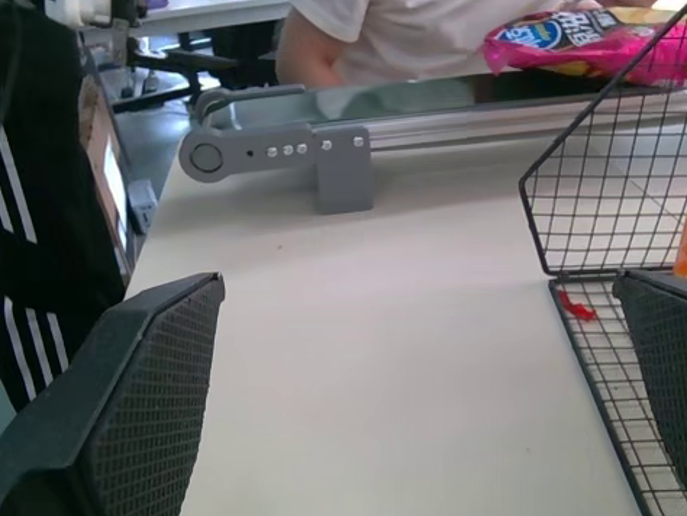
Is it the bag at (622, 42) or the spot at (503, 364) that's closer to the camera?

The spot at (503, 364) is in front.

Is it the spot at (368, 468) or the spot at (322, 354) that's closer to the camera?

The spot at (368, 468) is in front.

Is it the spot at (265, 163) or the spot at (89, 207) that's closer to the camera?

The spot at (265, 163) is in front.

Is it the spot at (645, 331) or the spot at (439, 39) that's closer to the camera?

The spot at (645, 331) is in front.

